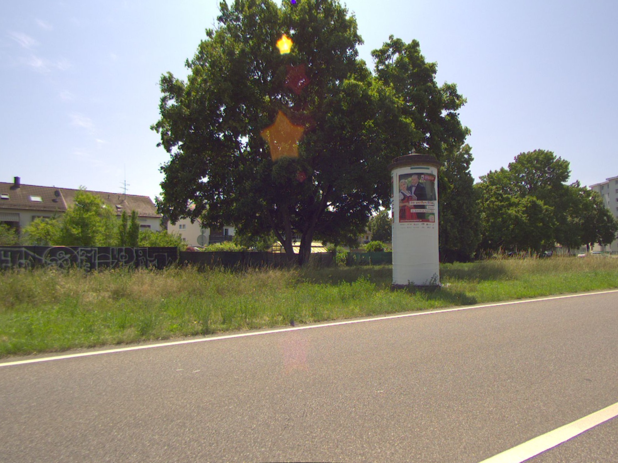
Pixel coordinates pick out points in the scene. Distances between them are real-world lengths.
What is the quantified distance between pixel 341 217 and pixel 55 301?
17.2 meters

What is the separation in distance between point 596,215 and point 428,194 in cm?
8945

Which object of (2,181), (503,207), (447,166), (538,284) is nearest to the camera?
(538,284)

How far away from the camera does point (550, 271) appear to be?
1792 centimetres

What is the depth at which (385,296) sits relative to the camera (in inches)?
367

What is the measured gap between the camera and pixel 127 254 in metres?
21.3

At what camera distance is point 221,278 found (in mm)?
10867

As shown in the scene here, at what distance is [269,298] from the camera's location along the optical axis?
29.3 ft

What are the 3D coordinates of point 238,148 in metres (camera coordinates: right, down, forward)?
(-4.04, -4.53, 21.64)

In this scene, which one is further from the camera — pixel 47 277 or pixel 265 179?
pixel 265 179

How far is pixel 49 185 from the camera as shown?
5172 cm

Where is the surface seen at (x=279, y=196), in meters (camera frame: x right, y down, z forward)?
(-1.45, -1.62, 18.64)

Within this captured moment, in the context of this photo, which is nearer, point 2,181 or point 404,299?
point 404,299

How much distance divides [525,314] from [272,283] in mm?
6442

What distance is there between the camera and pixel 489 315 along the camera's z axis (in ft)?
26.3

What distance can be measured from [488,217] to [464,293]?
53.3m

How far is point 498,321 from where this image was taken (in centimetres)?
733

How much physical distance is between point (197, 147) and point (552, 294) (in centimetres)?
1653

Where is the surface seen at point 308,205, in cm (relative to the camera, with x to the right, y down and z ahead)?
(-7, -152, 2302)

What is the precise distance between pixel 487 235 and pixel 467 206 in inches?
779

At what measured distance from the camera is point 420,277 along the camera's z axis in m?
11.5

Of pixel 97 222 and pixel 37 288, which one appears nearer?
pixel 37 288

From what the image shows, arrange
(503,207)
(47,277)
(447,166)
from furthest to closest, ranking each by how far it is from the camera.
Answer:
(503,207) > (447,166) > (47,277)
